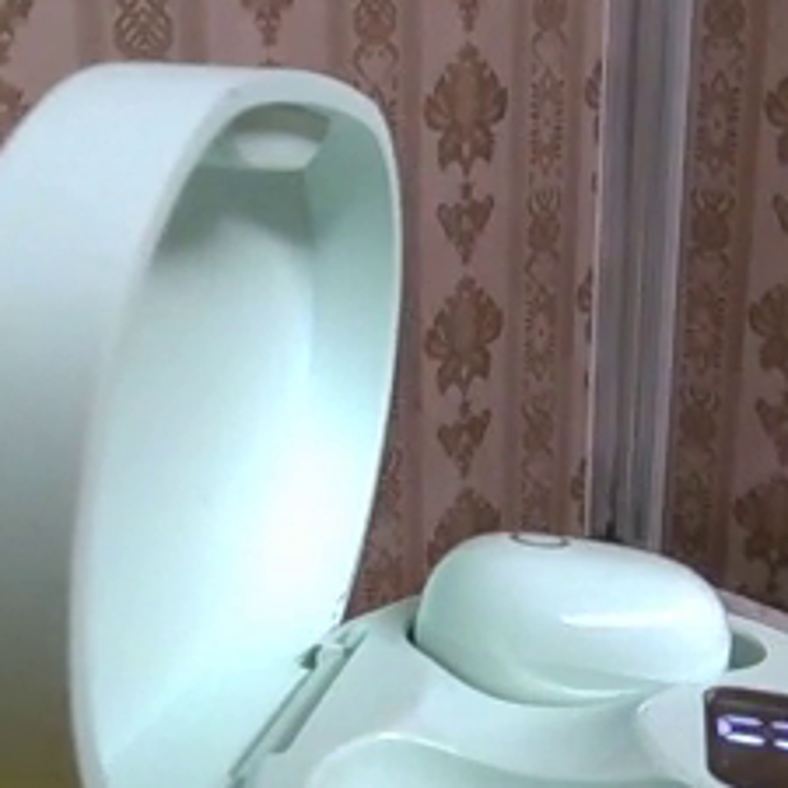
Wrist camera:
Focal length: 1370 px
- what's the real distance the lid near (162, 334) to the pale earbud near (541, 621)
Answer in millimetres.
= 29
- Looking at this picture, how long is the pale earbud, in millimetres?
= 21
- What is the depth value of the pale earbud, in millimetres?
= 85
